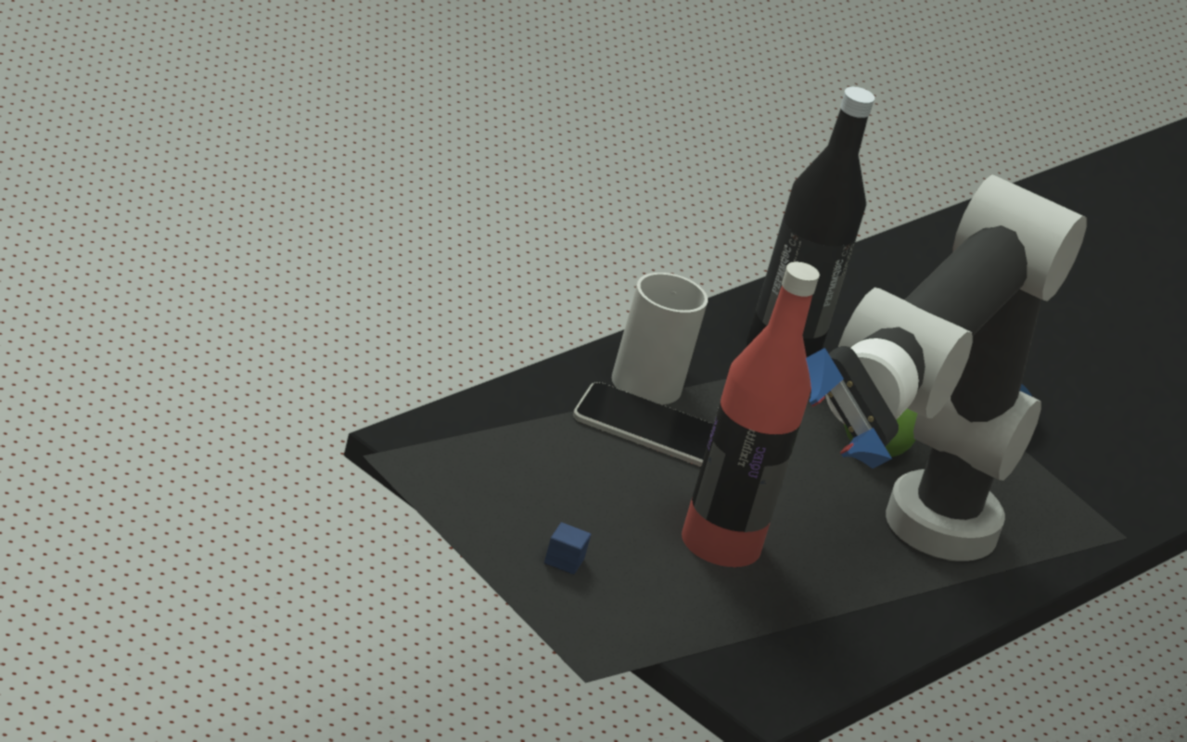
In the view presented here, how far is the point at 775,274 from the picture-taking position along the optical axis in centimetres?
382.6

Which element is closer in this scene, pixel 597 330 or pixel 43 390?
pixel 43 390

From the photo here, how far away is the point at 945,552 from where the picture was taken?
3.627m

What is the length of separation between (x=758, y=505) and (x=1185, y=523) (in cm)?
51.9

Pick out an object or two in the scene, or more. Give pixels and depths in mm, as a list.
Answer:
- phone (644, 422): 3705 mm
- bottle (754, 433): 3466 mm

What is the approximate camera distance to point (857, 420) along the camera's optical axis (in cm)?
319.4

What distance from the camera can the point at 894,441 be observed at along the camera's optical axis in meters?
3.727

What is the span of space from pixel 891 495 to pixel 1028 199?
0.381 metres

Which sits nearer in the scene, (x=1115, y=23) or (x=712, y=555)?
(x=712, y=555)

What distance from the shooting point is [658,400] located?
12.304 ft

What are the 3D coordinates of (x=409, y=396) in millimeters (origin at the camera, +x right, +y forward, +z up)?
(-231, 4816, -32)

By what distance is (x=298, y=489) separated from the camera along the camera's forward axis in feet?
15.049

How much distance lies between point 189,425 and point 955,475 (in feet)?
4.365

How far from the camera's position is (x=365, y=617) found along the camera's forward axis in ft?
14.437

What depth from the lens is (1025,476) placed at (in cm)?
379.8

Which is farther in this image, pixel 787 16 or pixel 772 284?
pixel 787 16

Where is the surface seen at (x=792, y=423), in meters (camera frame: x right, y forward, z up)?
(0.180, 3.471, -0.047)

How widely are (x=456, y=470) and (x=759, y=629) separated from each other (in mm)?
329
